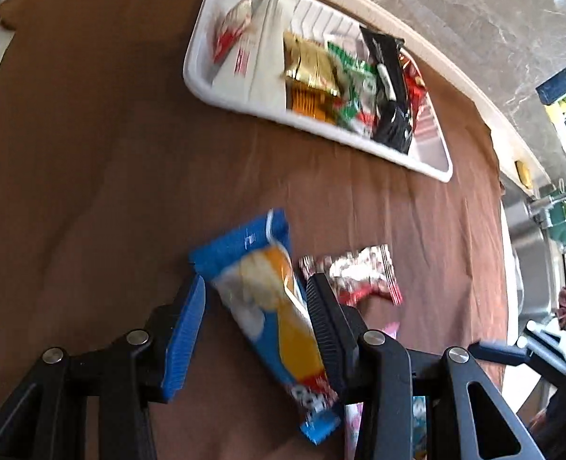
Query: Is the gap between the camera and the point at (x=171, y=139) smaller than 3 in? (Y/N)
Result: N
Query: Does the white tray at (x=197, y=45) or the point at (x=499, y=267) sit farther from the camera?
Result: the point at (x=499, y=267)
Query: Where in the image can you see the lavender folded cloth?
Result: no lavender folded cloth visible
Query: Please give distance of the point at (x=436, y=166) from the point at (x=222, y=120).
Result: approximately 9.0 in
